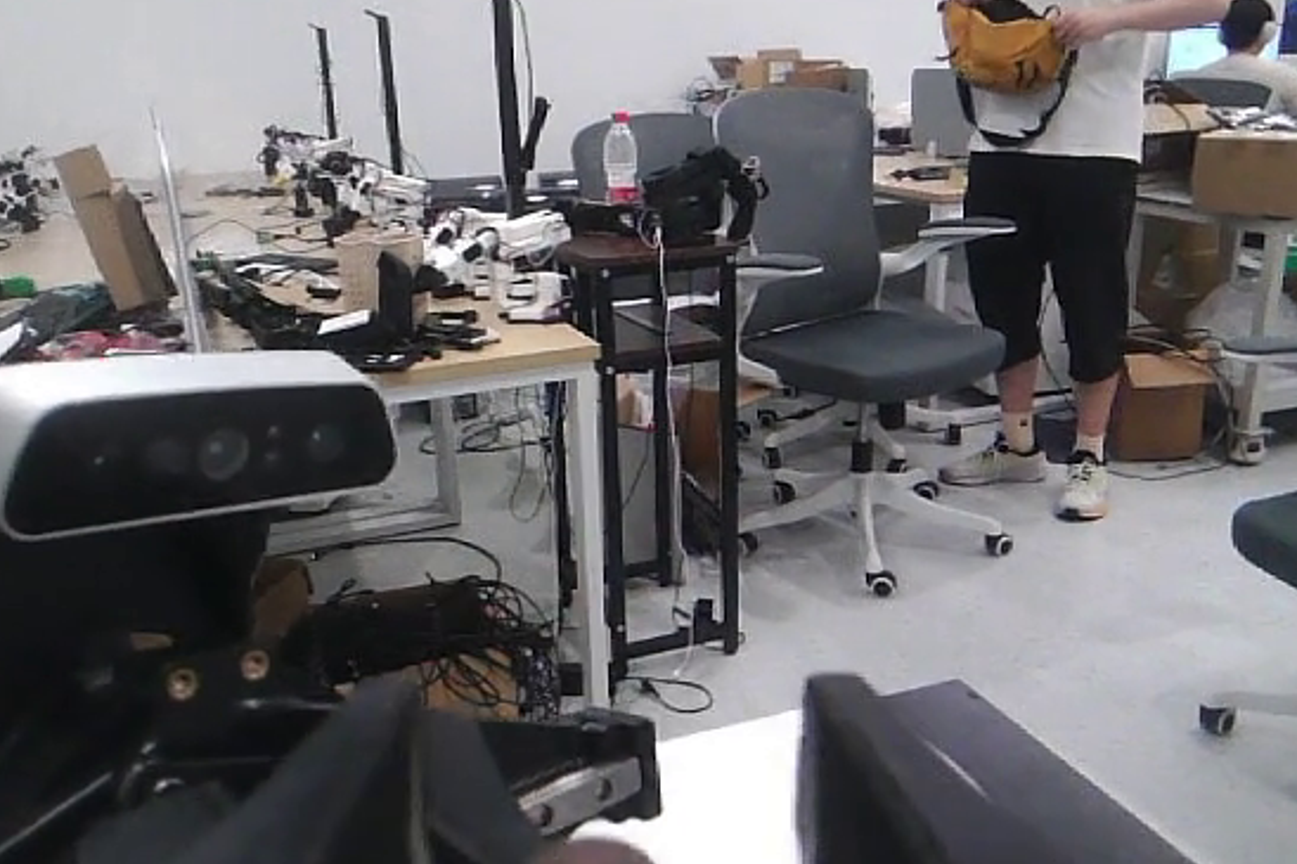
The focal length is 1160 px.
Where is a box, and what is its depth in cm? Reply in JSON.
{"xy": [1250, 173], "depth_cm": 303.0}
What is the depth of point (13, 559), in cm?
19.6
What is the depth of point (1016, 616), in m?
2.445
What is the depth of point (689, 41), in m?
4.614
